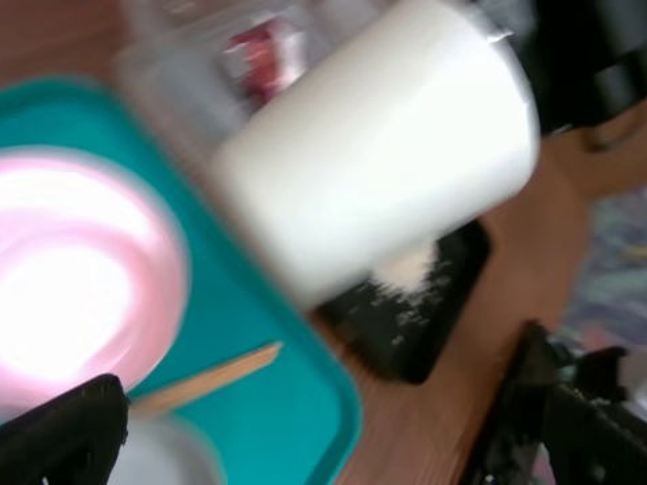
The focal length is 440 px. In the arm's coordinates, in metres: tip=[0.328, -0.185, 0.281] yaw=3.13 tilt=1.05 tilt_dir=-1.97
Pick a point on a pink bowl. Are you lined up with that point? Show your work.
Pink bowl: pixel (46, 257)
Spot straight below the gripper: (112, 445)
Gap right in the picture ~ -0.073 m
Gap up in the picture ~ 0.122 m
Picture right, in the arm's axes = (cos(yaw), sin(yaw)) = (cos(3.13), sin(3.13)) = (-1.000, 0.012)
Picture up, in the arm's axes = (-sin(yaw), cos(yaw)) = (-0.012, -1.000)
Move = gap right * picture right + gap up * picture up = -0.073 * (-1.000, 0.012) + 0.122 * (-0.012, -1.000) = (0.072, -0.123) m
New position = tip + move = (0.328, -0.185) + (0.072, -0.123) = (0.400, -0.308) m
Length of the move = sqrt(0.072**2 + (-0.123)**2) = 0.143 m
Lined up (within 0.02 m)? 0.143 >= 0.02, so no
